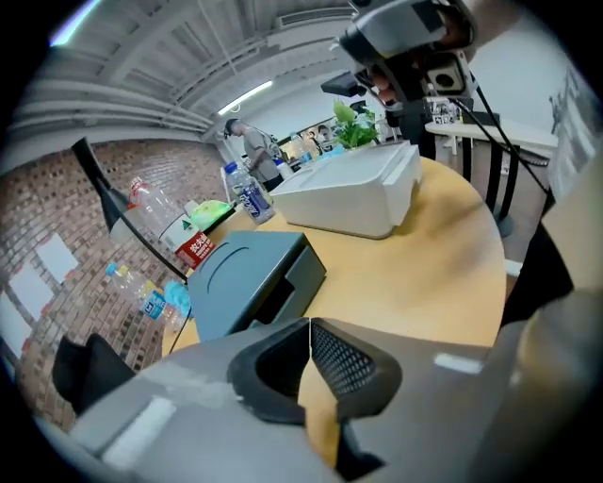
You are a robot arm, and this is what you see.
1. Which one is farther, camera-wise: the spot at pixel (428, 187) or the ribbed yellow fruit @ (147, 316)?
I'd need a view that shows the ribbed yellow fruit, and this one doesn't.
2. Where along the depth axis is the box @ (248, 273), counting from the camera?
133 mm
